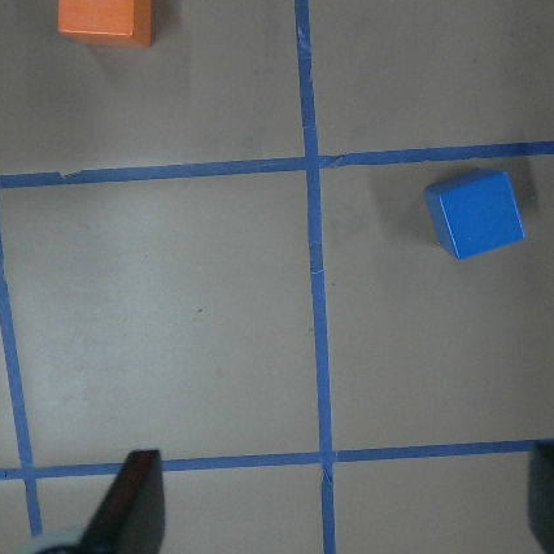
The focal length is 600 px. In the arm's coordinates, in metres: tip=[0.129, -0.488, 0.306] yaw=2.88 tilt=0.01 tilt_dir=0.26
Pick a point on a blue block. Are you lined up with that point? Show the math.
Blue block: pixel (474, 210)
Going straight down, the gripper lands at: (318, 277)
Error right in the picture ≈ 0.106 m
Error up in the picture ≈ 0.052 m
Picture right, in the arm's axes = (cos(yaw), sin(yaw)) = (cos(2.88), sin(2.88)) = (-0.966, 0.259)
Picture up, in the arm's axes = (-sin(yaw), cos(yaw)) = (-0.259, -0.966)
Move = error right · picture right + error up · picture up = 0.106 · (-0.966, 0.259) + 0.052 · (-0.259, -0.966) = (-0.116, -0.023) m
Target = tip + move = (0.129, -0.488) + (-0.116, -0.023) = (0.013, -0.511) m
Distance to move = √((-0.116)² + (-0.023)²) = 0.118 m
Lined up (within 0.02 m)? 0.118 ≥ 0.02, so no
